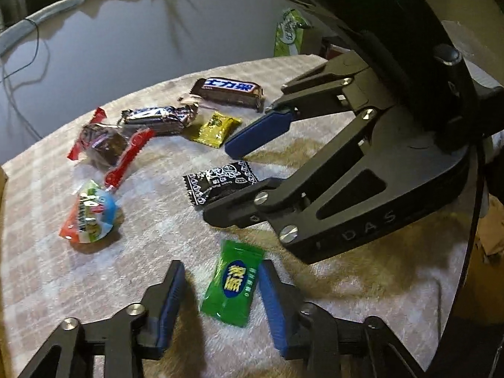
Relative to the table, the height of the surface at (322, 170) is 2.5 inches.
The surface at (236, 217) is 1.1 inches above the table.
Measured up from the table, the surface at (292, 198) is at 2.1 inches.
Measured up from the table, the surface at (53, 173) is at 0.0 inches.
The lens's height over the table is 4.9 inches.
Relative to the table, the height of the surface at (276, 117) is 1.7 inches.
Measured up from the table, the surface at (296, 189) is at 2.3 inches.
